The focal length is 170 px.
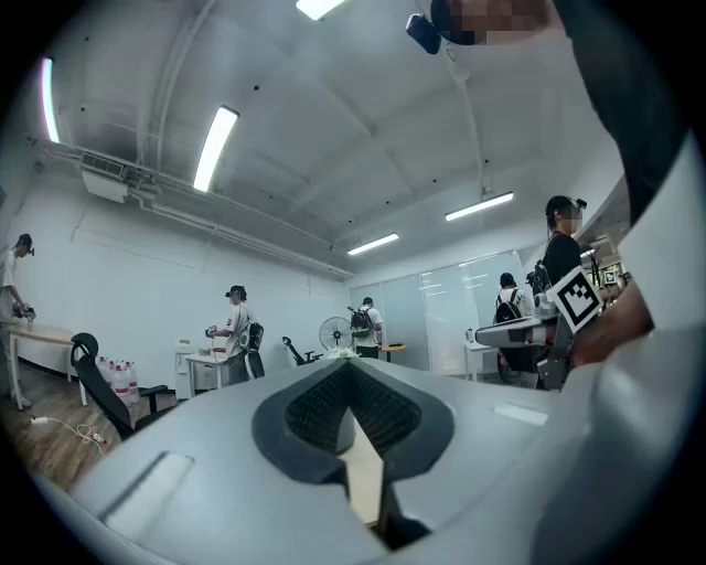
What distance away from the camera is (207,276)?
2.49 meters

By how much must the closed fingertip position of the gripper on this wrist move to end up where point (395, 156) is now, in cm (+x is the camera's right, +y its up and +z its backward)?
(78.9, 223.3, -235.2)

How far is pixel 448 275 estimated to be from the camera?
11.903 ft

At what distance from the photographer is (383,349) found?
3.11m

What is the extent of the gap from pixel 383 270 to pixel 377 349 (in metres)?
2.64

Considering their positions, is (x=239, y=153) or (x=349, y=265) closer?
(x=239, y=153)

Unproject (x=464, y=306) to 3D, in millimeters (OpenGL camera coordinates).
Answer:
(2565, -587, -3252)

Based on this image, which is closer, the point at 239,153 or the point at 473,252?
the point at 239,153

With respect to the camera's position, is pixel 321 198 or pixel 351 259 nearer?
pixel 321 198

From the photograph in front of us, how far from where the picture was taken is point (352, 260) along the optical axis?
558.4cm

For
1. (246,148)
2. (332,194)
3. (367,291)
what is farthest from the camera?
(367,291)

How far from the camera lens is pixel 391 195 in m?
3.39

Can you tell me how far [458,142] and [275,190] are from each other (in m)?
3.53

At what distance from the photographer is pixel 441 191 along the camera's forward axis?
112.56 inches

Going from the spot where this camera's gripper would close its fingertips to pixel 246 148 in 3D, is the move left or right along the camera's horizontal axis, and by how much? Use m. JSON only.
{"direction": "left", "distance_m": 1.656}

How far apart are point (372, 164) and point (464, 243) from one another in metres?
2.78

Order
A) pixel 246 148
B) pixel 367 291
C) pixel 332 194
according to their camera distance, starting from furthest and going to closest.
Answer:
pixel 367 291 > pixel 332 194 > pixel 246 148

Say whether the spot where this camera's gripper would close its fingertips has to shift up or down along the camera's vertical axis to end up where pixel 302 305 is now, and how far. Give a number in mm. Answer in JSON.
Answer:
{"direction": "down", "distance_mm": 587}

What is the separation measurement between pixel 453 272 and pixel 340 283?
3.36 metres

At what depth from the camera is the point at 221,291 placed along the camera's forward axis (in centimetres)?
263.7

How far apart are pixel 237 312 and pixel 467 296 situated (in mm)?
4326

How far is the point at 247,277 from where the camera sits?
10.316 feet

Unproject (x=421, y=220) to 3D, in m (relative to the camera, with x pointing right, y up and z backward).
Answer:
(1.868, 1.561, -3.980)

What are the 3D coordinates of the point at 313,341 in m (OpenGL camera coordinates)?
(-0.927, -1.578, -4.047)

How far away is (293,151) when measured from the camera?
225.2 centimetres

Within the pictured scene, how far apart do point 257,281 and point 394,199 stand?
3544 millimetres

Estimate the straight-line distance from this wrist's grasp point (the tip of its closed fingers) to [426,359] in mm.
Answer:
4270
